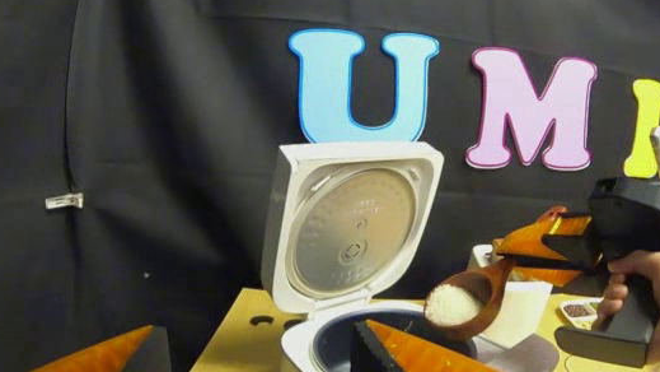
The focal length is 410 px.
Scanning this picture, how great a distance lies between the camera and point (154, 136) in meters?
0.814

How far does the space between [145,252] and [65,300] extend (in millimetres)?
235

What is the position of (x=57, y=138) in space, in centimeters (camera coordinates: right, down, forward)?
(-56.3, -10.2, 70.6)

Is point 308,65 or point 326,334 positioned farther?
point 308,65

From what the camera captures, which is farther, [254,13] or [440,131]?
[440,131]

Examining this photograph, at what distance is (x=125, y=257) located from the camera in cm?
85.7

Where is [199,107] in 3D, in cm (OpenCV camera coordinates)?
(-27.3, -18.5, 80.6)

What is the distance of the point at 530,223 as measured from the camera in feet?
3.030

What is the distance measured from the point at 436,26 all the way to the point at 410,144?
483 millimetres

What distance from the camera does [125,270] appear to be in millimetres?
864

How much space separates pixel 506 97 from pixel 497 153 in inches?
5.68

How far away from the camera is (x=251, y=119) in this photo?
0.828 meters

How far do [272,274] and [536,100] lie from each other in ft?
2.509

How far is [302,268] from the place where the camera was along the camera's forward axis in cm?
48.2

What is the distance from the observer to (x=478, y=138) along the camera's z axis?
876 mm

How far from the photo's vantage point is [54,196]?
2.325 ft

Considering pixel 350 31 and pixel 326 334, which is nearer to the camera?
pixel 326 334
